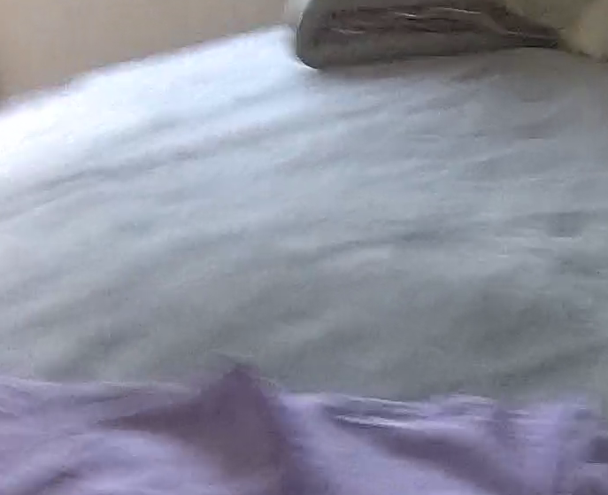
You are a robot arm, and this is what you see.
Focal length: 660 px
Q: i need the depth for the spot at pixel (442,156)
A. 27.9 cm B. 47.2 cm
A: B. 47.2 cm
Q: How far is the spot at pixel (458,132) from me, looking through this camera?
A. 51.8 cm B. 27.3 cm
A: A. 51.8 cm
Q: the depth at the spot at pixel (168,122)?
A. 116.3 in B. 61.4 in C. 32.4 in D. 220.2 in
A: C. 32.4 in
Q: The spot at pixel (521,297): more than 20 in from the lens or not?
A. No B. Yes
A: A. No
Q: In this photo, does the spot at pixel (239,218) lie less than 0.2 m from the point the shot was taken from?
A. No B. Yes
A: A. No
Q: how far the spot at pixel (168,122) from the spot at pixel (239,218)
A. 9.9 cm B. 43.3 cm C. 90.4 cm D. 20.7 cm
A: B. 43.3 cm
